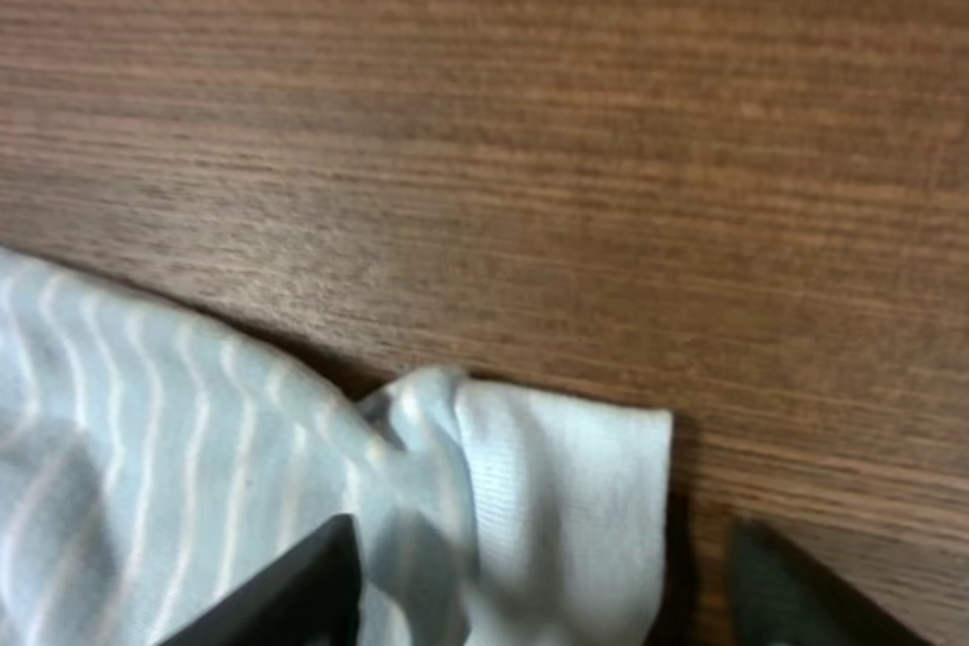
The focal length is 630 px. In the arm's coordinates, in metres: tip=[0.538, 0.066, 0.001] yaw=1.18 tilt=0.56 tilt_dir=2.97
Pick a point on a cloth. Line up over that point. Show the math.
Cloth: at (156, 451)
Where the gripper would land: (561, 543)
Gap right in the image ~ -0.075 m
Gap up in the image ~ 0.011 m
Image right, in the arm's axes = (cos(yaw), sin(yaw)) = (cos(1.18), sin(1.18)) = (0.381, 0.925)
Image up, in the arm's axes = (-sin(yaw), cos(yaw)) = (-0.925, 0.381)
Move = gap right * image right + gap up * image up = -0.075 * (0.381, 0.925) + 0.011 * (-0.925, 0.381) = (-0.039, -0.065) m
Goal = tip + move = (0.538, 0.066) + (-0.039, -0.065) = (0.499, 0.001) m
Distance to move = sqrt((-0.039)**2 + (-0.065)**2) = 0.076 m
Already lined up (within 0.02 m)? 0.076 >= 0.02, so no
